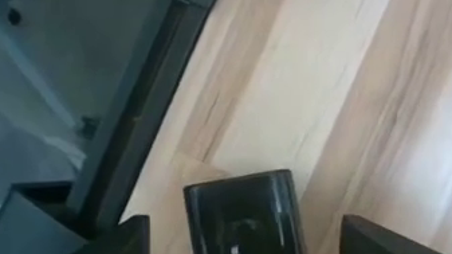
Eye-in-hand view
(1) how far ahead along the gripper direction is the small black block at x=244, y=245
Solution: About 5 millimeters.
